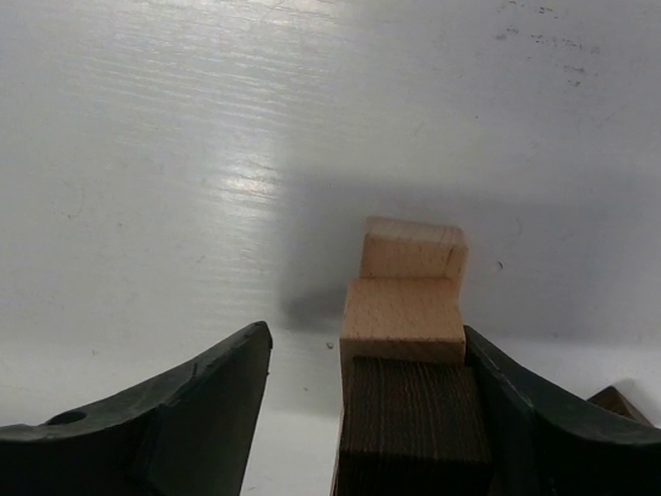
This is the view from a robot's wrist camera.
If this photo were rotated 180 degrees, which would then sit nearer the bottom edge, the dark brown block at (416, 461) or the light tan block at (399, 249)?
(1) the dark brown block (2) the light tan block
(2)
Which fits the blank to make this false, farther from or closer to: 'the dark brown block at (416, 461) is ___ the camera than the light tan block at (399, 249)'?
(1) farther from (2) closer to
(1)
If the light tan block at (399, 249) were put where the dark brown block at (416, 461) is and the dark brown block at (416, 461) where the light tan block at (399, 249) is, would the dark brown block at (416, 461) be moving toward the camera?
(1) yes (2) no
(2)
